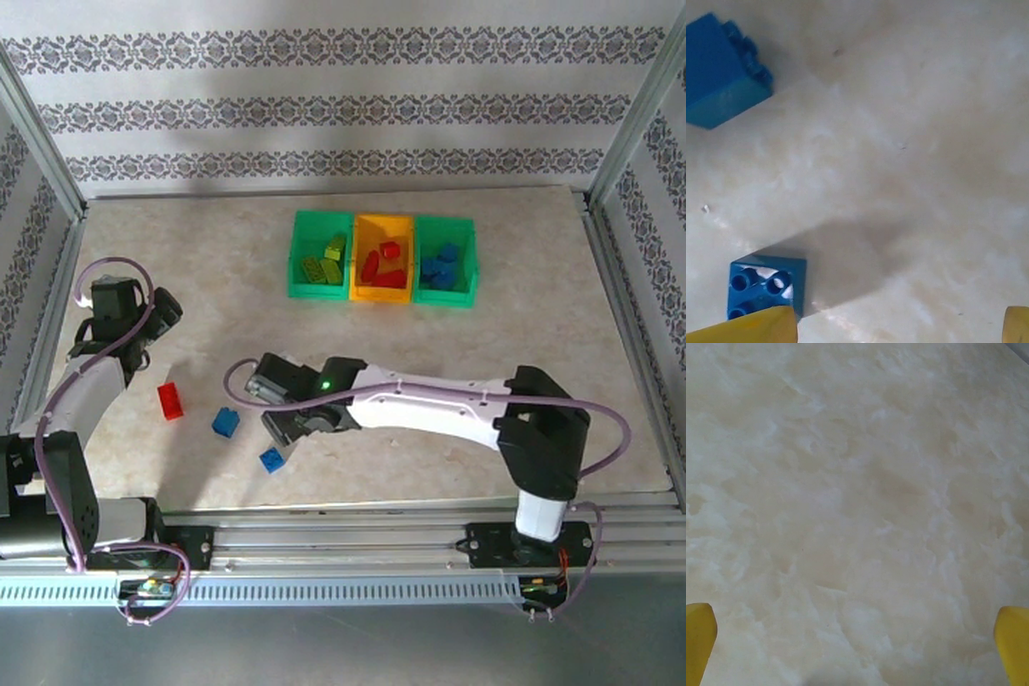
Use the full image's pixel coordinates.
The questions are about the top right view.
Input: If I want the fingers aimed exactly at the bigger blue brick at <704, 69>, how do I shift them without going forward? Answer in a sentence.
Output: You'd go 8.4 centimetres to the left and 5.7 centimetres up.
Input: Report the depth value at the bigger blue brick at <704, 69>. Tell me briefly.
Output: 14.6 centimetres, roughly.
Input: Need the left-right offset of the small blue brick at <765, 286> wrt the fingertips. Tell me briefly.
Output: 6.1 centimetres to the left, more or less.
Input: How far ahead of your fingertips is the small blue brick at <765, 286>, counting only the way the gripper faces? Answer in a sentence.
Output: I'd say 5.2 centimetres.
